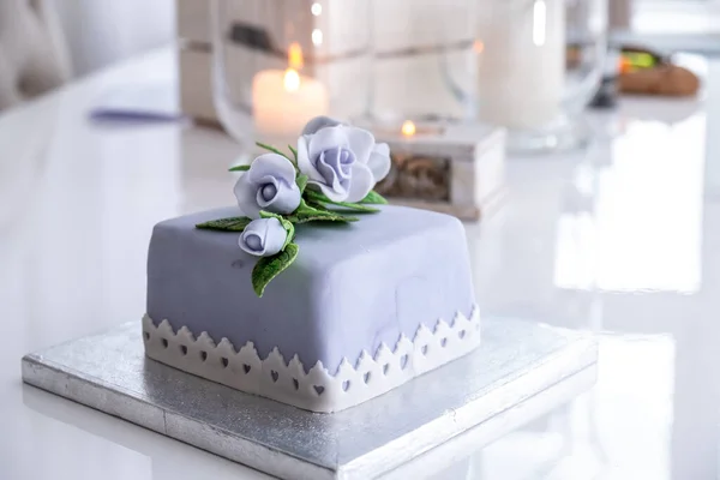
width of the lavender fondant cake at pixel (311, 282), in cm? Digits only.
16.1

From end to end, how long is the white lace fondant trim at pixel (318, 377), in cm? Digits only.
18.8

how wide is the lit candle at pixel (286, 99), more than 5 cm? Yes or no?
Yes

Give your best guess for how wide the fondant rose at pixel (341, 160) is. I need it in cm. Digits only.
5.4

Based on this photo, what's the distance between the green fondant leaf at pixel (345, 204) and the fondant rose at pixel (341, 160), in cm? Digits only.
2.6

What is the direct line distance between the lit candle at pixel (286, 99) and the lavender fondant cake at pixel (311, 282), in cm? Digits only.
62.9

